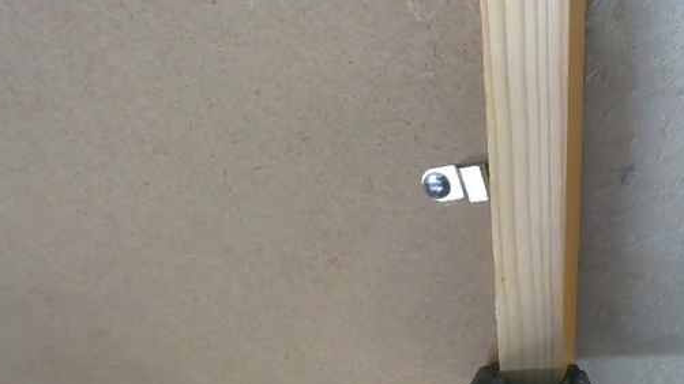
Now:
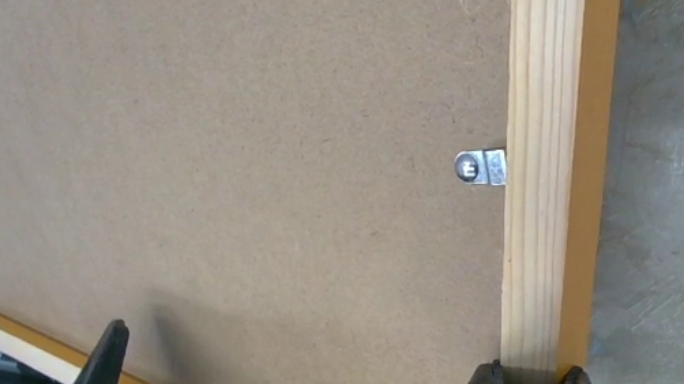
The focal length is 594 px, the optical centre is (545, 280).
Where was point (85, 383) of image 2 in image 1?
moved
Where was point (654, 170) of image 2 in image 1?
hidden
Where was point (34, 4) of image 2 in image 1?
out of view
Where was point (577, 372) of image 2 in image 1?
on the gripper
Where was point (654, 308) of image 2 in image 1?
out of view
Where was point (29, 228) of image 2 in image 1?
out of view
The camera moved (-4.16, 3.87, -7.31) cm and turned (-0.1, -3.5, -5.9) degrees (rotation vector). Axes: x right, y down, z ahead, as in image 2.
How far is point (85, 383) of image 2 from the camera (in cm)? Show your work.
Same point in image 1: it moved, so can't triangulate
Depth by eye ≈ 20.3 cm
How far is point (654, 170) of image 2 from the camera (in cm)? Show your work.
Same point in image 1: hidden, so can't triangulate
Depth by eye ≈ 22.3 cm
